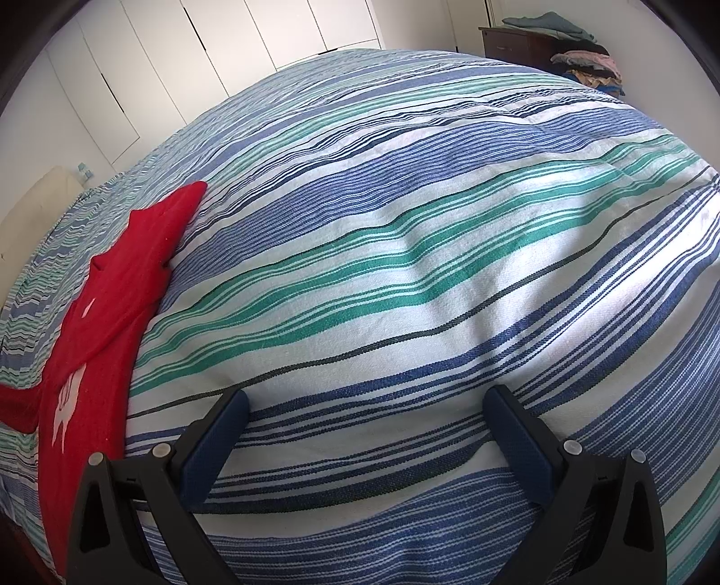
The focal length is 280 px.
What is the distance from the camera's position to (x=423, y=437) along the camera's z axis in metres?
0.085

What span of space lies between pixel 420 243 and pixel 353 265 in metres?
0.032

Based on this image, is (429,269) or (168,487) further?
(429,269)

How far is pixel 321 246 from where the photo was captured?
138 millimetres

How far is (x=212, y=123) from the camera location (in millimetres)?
574

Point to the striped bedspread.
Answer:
[405, 251]

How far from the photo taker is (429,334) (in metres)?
0.100

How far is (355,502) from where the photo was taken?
3.01 inches

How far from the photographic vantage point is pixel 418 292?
0.109 meters

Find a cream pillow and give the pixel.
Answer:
[32,211]

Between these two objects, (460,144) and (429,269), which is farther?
(460,144)

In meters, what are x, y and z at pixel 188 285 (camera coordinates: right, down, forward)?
(-0.121, -0.016, 0.166)

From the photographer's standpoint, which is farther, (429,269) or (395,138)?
(395,138)

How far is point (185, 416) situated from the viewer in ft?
0.367

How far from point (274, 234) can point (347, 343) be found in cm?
8.9

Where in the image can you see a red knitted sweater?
(94,333)

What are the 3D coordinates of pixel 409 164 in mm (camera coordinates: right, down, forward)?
(29, -88, 152)

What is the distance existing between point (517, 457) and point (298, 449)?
0.250 ft

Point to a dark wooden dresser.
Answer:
[522,43]

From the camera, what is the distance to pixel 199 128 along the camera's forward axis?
2.133 feet

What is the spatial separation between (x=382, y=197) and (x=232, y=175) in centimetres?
18.2
